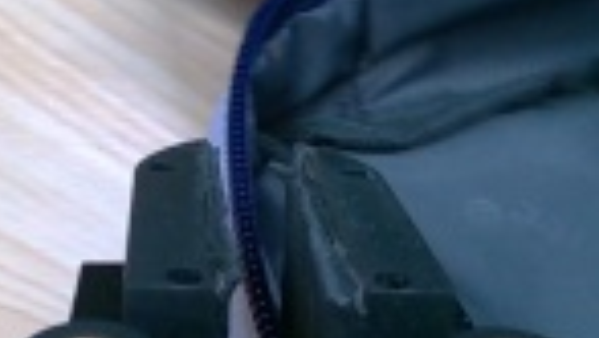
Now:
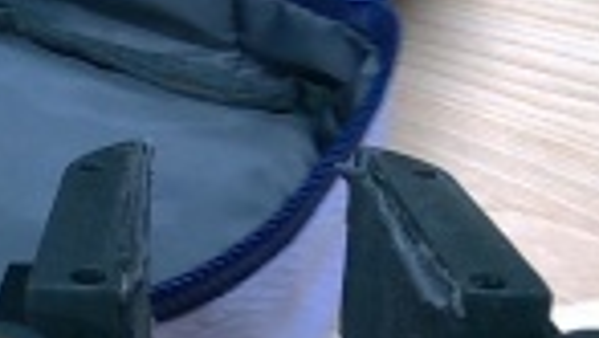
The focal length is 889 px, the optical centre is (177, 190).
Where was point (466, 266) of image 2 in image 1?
on the gripper
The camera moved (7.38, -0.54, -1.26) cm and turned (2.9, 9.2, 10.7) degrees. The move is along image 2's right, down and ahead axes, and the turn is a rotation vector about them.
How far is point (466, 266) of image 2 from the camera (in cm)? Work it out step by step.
Same point in image 1: it moves with the camera, so can't triangulate
Depth ≈ 7.6 cm
